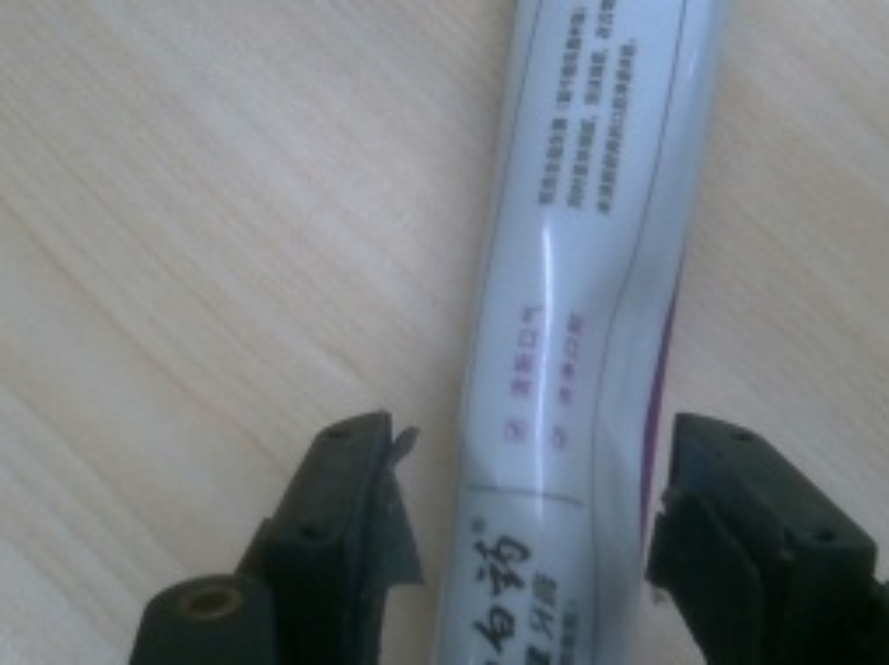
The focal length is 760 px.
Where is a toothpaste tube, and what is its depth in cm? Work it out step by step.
Location: (572, 404)
Opposite edges: (464, 407), (652, 431)
Apparent span = √((652 − 464)² + (431 − 407)²) = 190 px
Physical span ≈ 2.7 cm
Distance = focal length × physical span ÷ apparent span = 760 × 2.7 ÷ 190 = 10.8 cm
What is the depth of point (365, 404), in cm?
13.2
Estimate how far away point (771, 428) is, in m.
0.138
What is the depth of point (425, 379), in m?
0.133
